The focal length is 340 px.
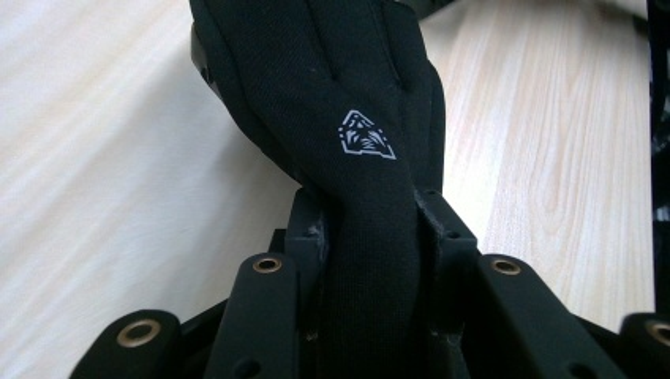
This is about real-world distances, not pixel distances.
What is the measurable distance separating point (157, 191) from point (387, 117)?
10.9 centimetres

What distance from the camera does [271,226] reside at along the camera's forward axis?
0.516 ft

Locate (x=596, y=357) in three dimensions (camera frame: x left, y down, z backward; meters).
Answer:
(-0.038, 0.024, -0.049)

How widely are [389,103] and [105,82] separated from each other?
0.14 metres

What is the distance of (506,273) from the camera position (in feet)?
0.23

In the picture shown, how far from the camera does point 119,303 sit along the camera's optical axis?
0.13 metres

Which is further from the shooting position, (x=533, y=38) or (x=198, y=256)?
(x=533, y=38)

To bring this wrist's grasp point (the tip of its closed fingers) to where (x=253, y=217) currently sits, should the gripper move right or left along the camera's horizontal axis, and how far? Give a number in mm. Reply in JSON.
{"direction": "left", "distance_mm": 47}

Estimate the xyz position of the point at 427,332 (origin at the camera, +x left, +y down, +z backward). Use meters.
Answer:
(-0.022, 0.034, -0.082)

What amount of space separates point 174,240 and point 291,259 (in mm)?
92

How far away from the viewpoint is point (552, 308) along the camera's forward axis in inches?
2.37

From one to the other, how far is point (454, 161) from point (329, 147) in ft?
0.42

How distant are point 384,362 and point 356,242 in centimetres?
2.8

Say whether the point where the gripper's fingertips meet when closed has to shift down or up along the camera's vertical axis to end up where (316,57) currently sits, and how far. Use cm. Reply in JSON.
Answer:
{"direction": "up", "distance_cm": 4.6}

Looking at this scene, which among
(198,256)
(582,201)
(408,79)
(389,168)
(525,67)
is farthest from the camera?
(525,67)

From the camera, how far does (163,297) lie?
137mm

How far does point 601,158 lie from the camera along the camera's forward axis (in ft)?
0.74

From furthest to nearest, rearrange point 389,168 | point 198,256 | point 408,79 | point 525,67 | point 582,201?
point 525,67
point 582,201
point 198,256
point 408,79
point 389,168

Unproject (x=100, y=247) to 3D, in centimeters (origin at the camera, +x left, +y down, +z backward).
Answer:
(9.5, 2.3, -13.8)

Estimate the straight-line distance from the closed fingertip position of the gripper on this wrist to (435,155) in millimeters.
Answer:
35

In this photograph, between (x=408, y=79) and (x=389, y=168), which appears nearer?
(x=389, y=168)

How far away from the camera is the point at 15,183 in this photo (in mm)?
138

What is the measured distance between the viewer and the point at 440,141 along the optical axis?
129 millimetres

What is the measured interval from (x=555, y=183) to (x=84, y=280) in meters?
0.25

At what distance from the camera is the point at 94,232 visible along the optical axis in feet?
0.46

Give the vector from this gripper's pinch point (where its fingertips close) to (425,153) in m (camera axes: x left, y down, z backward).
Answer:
(-0.021, -0.019, -0.002)

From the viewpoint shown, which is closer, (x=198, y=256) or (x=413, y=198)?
(x=413, y=198)
